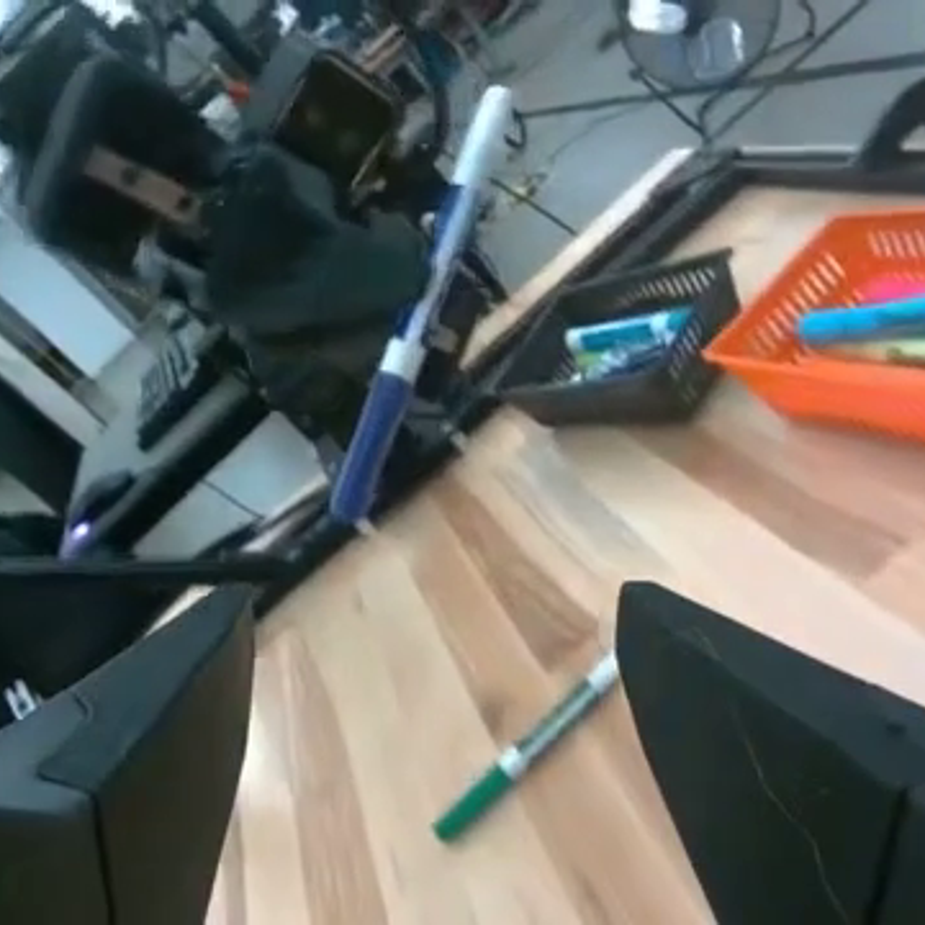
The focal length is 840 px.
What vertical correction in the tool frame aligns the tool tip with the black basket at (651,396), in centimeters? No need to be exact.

down 8

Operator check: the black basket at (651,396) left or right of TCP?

right

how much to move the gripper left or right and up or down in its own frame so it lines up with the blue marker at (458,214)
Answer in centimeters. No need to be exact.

right 2, up 4

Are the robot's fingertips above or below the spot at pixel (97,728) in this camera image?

above

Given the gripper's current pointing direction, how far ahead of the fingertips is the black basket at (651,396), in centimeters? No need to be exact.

39

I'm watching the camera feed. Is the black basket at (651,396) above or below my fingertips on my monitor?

above

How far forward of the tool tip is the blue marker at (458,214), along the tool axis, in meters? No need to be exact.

0.16

